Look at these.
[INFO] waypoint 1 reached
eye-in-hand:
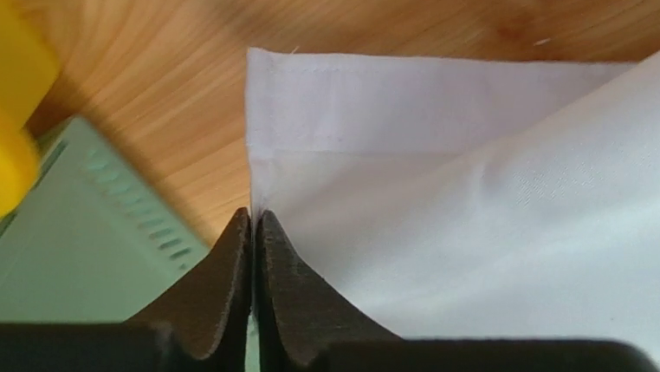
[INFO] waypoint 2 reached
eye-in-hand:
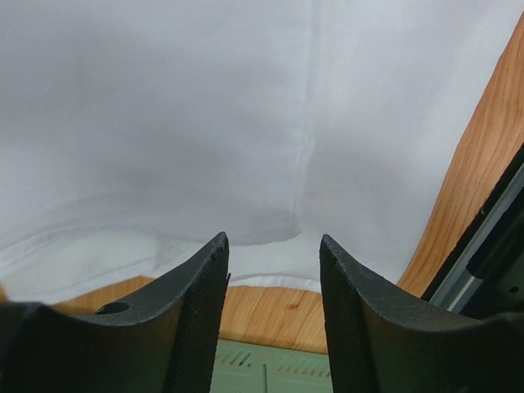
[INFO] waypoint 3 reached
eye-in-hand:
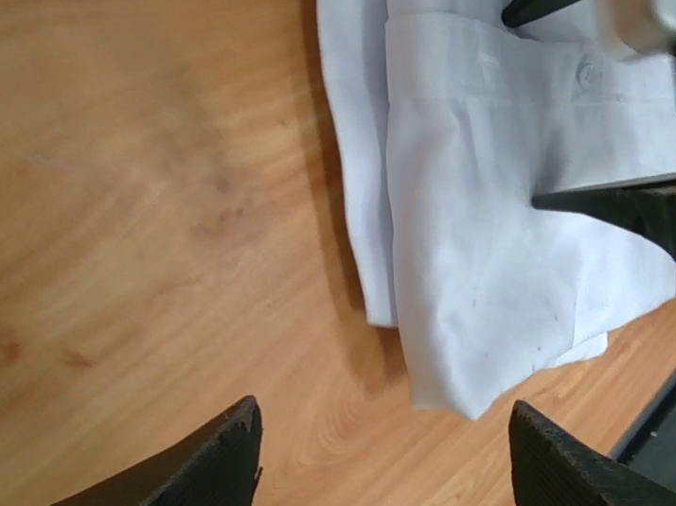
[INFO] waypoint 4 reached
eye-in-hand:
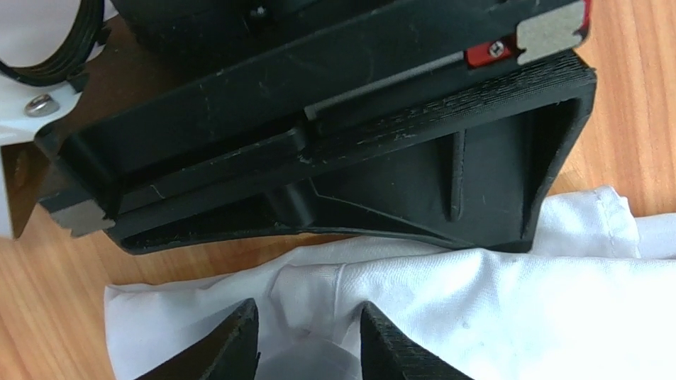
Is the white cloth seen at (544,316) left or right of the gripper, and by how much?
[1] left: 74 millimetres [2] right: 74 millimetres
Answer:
[2] right: 74 millimetres
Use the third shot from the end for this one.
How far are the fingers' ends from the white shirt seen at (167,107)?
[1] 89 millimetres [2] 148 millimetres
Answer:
[1] 89 millimetres
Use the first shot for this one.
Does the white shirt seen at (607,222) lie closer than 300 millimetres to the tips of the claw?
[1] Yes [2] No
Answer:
[1] Yes
